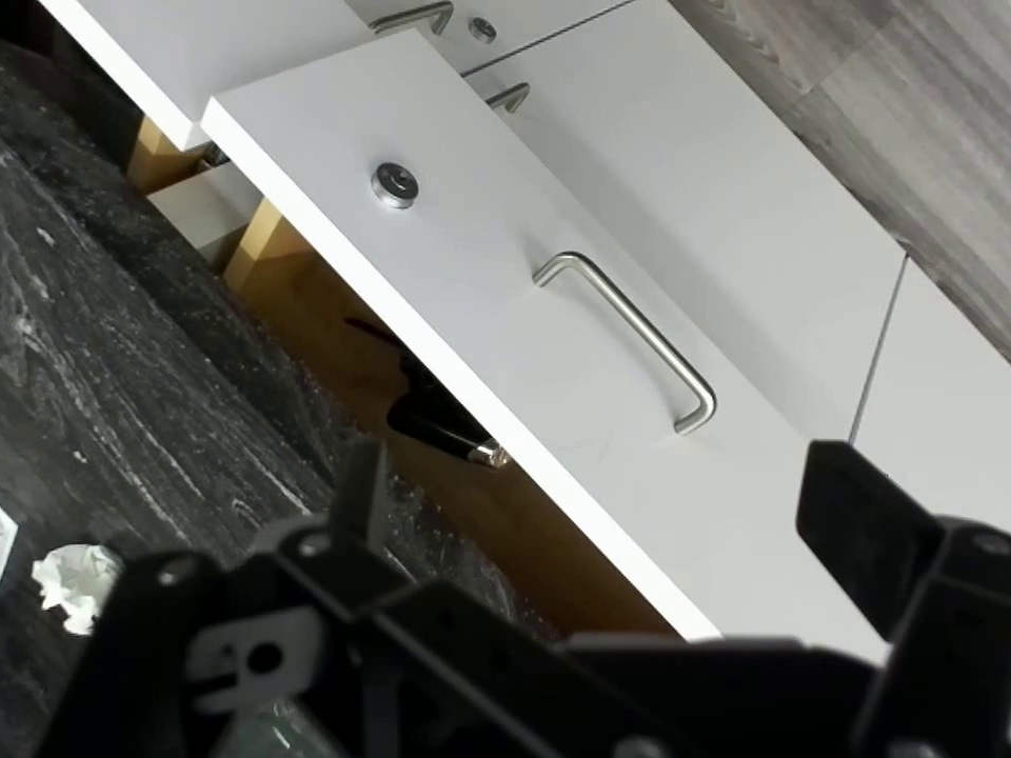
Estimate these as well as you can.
distance from camera to the silver handle at (562,261)?
1. 15.7 inches
2. 32.5 inches
1. 15.7 inches

Can you estimate how long the wider drawer at (679,501) is?
1. 15.5 inches
2. 7.8 inches
3. 30.6 inches
4. 4.0 inches
1. 15.5 inches

How far is the silver handle at (562,261) from the wider drawer at (679,501)?
1. 7.8 inches
2. 5.3 inches
3. 3.6 inches
2. 5.3 inches

